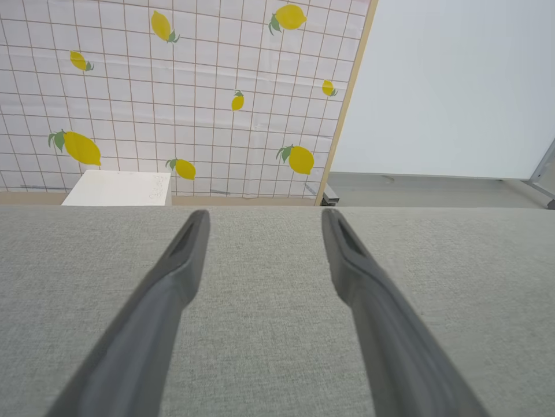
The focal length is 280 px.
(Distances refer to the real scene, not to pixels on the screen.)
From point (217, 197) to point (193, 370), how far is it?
713 millimetres

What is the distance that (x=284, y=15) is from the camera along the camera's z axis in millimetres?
617

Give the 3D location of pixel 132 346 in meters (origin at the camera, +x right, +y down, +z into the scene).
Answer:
(-0.030, 0.028, 0.056)

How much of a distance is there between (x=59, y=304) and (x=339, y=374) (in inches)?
7.09

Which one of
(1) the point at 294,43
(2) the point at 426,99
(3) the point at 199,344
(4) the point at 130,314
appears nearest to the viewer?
(4) the point at 130,314

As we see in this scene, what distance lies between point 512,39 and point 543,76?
0.254 m

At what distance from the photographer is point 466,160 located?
1.259 metres

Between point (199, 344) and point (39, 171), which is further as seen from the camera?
point (39, 171)

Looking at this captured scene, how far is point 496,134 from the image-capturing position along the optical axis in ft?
3.994

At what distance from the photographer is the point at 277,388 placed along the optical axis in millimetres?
155

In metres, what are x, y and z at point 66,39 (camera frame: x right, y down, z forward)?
(-0.443, -0.356, 0.531)

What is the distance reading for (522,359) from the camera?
0.652ft

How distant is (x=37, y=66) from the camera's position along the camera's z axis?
1.778 feet

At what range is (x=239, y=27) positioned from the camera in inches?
23.88

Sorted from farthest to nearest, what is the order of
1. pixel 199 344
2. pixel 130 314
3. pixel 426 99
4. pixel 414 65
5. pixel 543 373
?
pixel 426 99
pixel 414 65
pixel 543 373
pixel 199 344
pixel 130 314

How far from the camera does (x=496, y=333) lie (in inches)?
8.48

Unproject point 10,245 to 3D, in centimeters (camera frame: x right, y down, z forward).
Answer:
(-21.6, 3.1, 20.6)

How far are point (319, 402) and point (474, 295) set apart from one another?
17.3 centimetres

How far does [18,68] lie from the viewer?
53.4 cm

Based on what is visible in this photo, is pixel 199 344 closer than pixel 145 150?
Yes

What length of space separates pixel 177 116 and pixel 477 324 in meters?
0.690

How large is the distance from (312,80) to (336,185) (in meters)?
0.540

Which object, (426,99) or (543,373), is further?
(426,99)
